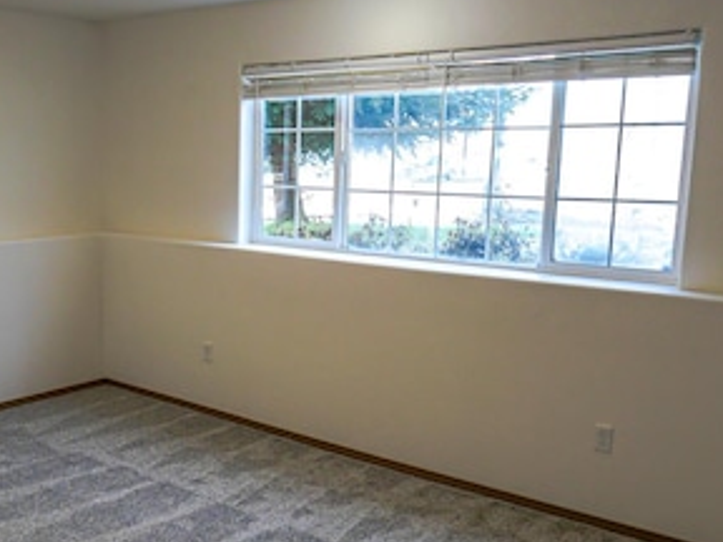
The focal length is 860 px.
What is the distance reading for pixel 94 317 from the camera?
5646mm

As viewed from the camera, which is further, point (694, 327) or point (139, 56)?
point (139, 56)

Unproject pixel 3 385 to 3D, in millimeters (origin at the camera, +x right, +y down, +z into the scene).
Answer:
(-2235, 713, 5053)

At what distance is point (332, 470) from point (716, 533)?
168cm

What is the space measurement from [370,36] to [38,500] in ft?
9.31

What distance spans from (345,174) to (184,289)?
124cm

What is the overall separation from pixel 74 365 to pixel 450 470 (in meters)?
2.66

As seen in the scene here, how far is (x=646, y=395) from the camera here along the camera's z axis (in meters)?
3.78

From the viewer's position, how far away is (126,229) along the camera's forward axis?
18.8ft

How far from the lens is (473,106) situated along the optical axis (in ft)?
14.6

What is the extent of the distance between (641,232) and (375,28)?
1.64 meters

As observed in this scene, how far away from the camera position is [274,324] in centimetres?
487

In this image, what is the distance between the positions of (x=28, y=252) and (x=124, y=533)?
2373 mm

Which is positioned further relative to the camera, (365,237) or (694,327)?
(365,237)

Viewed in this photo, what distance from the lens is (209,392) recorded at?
520 cm

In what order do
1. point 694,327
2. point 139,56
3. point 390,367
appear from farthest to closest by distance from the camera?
point 139,56
point 390,367
point 694,327

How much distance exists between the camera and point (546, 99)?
4.23m

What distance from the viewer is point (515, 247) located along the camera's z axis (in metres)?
4.39

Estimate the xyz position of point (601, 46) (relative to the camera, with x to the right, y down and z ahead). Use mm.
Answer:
(970, -936, 3949)

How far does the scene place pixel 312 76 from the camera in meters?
4.77

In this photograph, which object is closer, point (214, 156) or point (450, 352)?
point (450, 352)

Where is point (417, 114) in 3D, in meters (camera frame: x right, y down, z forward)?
(0.26, -0.80, 4.64)

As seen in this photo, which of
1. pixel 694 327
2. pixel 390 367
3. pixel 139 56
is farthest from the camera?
pixel 139 56
